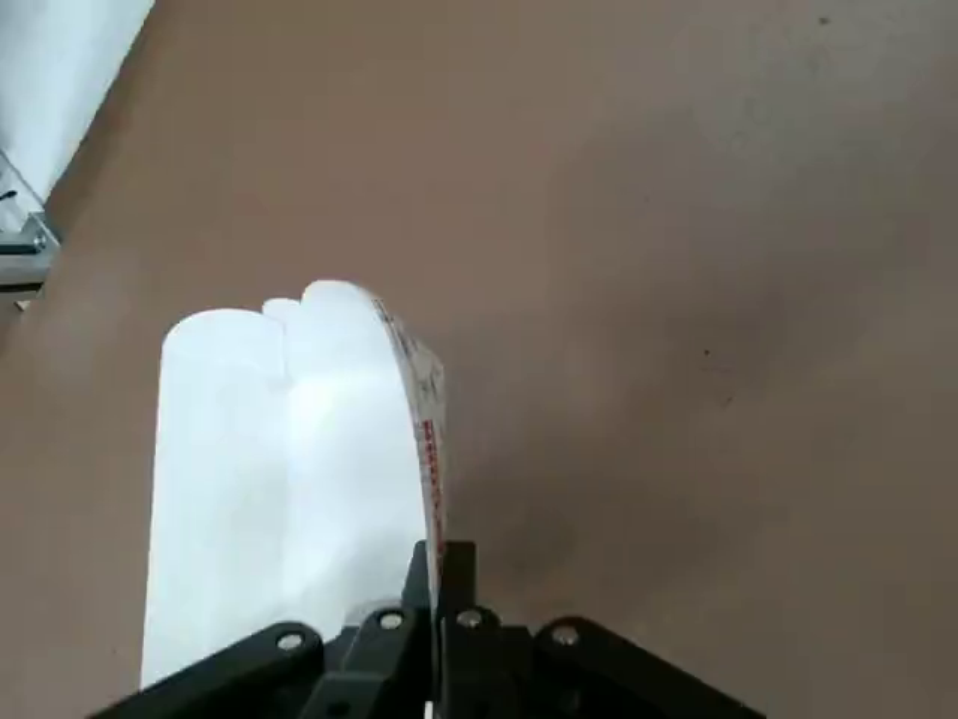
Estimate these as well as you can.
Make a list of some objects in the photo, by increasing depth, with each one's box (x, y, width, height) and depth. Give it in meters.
1. white paper sheet: [141, 282, 304, 404]; 0.193 m
2. white paper sheet: [0, 0, 153, 201]; 0.393 m
3. metal bracket: [0, 153, 60, 156]; 0.425 m

